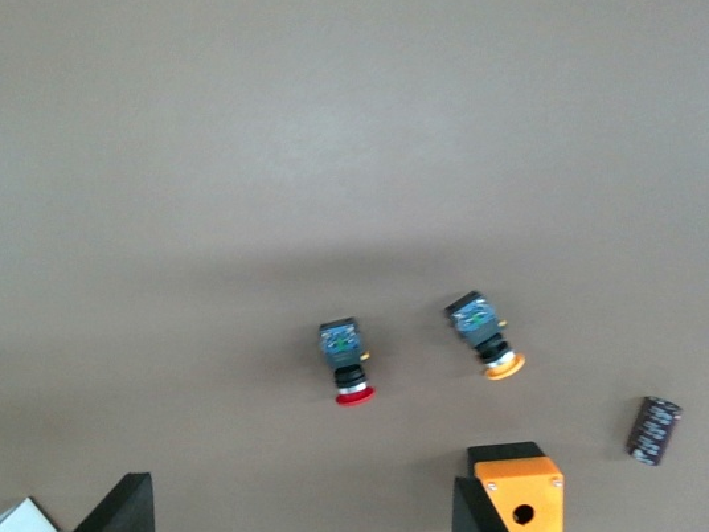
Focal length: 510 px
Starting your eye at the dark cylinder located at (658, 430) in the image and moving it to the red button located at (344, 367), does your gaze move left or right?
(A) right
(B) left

B

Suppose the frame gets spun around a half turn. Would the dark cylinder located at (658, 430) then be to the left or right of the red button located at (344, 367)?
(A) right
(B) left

B

